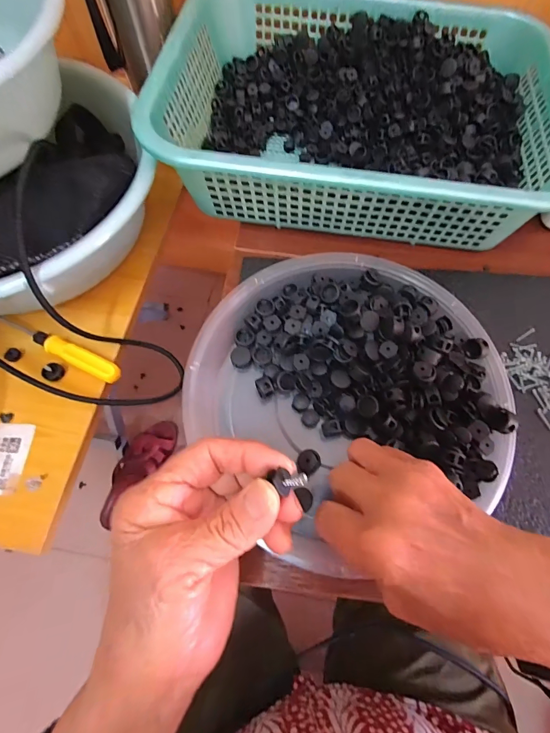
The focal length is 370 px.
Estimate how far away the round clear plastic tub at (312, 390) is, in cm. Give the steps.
Edge pixels: (181, 412), (515, 412)
True span ≈ 26.0 cm
Apparent span = 515 - 181 = 334 px
Distance from the camera = focal length × true span / apparent span = 370 × 26.0 / 334 = 28.8 cm
